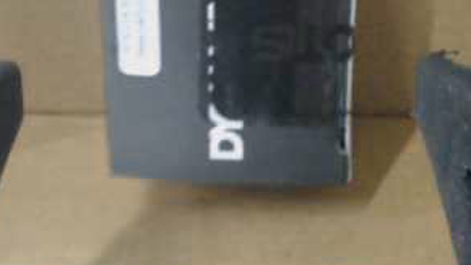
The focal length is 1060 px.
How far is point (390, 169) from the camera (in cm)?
23.6
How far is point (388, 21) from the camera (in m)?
0.248
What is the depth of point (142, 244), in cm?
21.3
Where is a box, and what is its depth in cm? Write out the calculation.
Location: (233, 10)
Edge pixels: (101, 12), (356, 12)
Apparent size = 356 - 101 = 255 px
Real size ~ 4.7 cm
Distance = focal length * real size / apparent size = 1060 * 4.7 / 255 = 19.5 cm
